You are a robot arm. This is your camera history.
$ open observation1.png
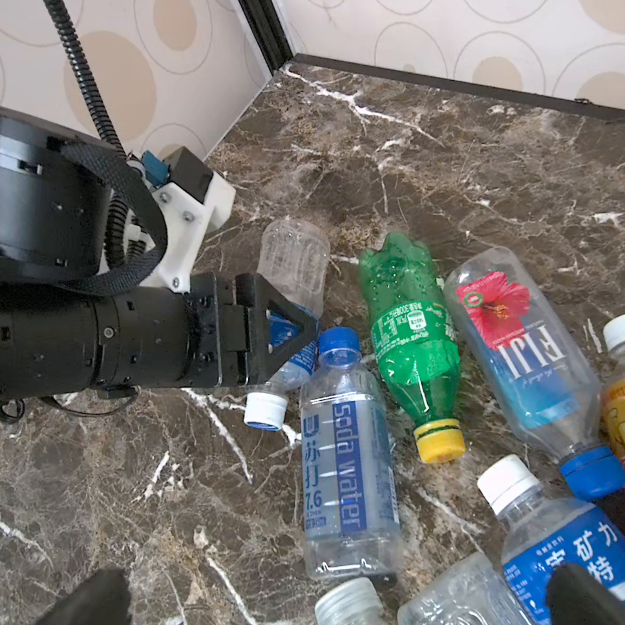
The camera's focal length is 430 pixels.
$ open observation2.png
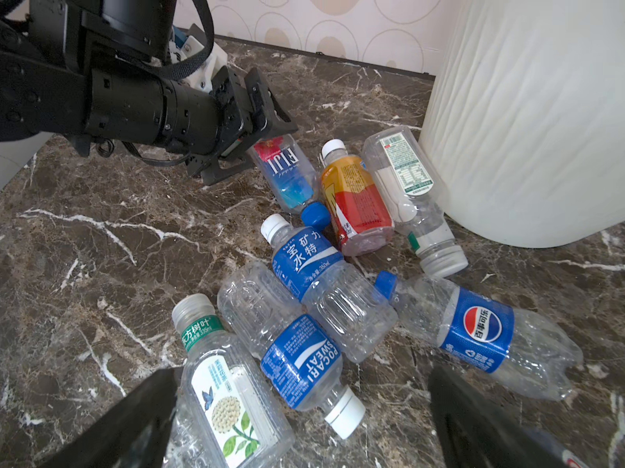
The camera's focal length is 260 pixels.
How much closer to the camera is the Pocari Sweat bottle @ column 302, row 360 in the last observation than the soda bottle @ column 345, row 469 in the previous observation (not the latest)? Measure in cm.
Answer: 5.9
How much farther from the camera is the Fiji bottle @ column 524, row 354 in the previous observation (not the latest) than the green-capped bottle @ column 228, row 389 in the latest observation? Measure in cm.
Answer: 5.5
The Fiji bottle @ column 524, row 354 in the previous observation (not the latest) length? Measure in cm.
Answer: 15.9
